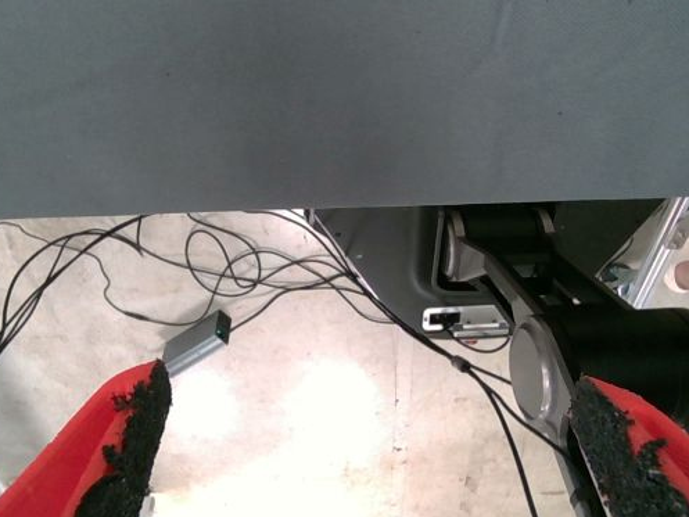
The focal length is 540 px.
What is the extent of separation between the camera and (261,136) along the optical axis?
217mm

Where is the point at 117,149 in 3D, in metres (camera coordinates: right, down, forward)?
(-0.092, -0.044, 0.215)

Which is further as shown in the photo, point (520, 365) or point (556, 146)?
point (520, 365)

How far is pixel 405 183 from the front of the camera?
23.6 cm

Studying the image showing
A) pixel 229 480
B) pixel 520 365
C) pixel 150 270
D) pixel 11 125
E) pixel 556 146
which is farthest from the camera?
pixel 229 480

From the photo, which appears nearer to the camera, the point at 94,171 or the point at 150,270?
the point at 94,171

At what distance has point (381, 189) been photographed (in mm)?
237

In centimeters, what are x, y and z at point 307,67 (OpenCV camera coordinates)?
(-1.4, -7.2, 20.3)

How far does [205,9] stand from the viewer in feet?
0.616

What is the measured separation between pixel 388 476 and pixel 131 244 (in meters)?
1.265

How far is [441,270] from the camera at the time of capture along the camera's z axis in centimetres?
98.0

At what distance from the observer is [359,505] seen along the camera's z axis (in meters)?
2.076

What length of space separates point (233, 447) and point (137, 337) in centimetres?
57.1

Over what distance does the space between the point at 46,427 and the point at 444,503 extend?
4.826ft

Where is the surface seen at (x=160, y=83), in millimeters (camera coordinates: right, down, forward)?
(-70, -66, 201)

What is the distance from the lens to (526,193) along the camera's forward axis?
243 millimetres

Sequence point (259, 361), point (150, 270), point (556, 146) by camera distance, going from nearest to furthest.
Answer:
point (556, 146) → point (150, 270) → point (259, 361)

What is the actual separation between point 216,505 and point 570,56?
85.03 inches

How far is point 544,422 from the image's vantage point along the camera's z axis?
541mm

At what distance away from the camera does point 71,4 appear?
0.598 ft

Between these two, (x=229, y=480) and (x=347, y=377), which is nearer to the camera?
(x=347, y=377)

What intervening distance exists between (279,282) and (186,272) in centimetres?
23.9

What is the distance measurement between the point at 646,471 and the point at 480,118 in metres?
0.169
